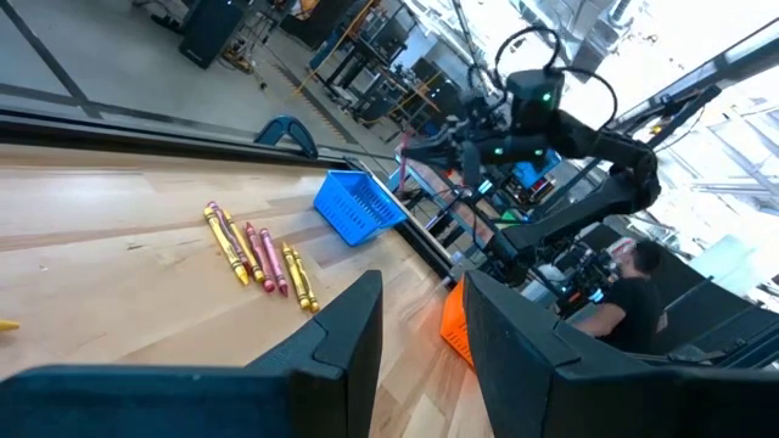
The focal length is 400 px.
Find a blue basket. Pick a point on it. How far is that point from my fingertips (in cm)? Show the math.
Where the fingertips would meet: pixel (428, 291), depth ≈ 11.0 cm
Blue basket: pixel (353, 202), depth ≈ 54.8 cm
Forward = object depth − fingertip depth = 54.8 − 11.0 = 43.8 cm
Right of the fingertips ≈ -6.4 cm
Down from the fingertips ≈ -4.7 cm
Straight-line distance = √(forward² + right² + down²) = √(43.8² + (-6.4)² + (-4.7)²) = 44.5 cm
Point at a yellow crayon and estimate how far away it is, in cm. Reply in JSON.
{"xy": [209, 213], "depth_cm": 38.0}
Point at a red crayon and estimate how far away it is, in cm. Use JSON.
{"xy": [256, 243], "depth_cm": 39.7}
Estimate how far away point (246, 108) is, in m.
3.124
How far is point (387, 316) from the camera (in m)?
0.498
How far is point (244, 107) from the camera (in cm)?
310.2
